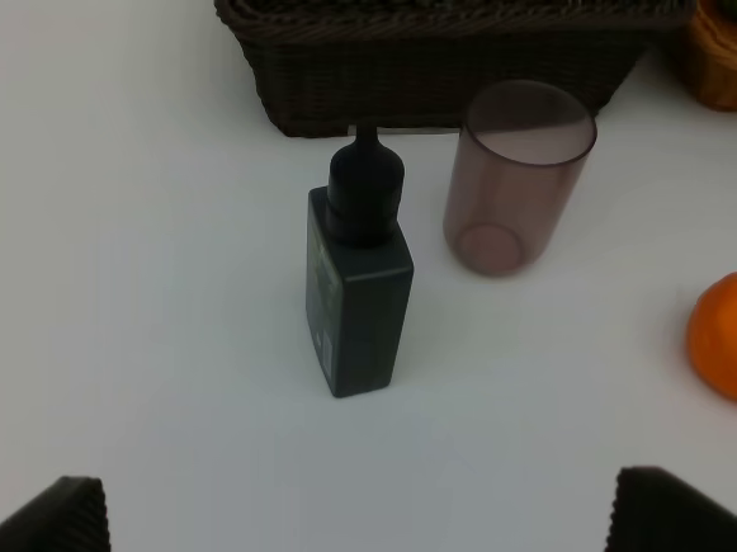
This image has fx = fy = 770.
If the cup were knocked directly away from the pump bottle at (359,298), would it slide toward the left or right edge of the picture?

Right

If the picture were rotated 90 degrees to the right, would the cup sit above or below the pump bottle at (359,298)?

Below

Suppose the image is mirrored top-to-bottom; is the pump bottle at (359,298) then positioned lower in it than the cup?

No

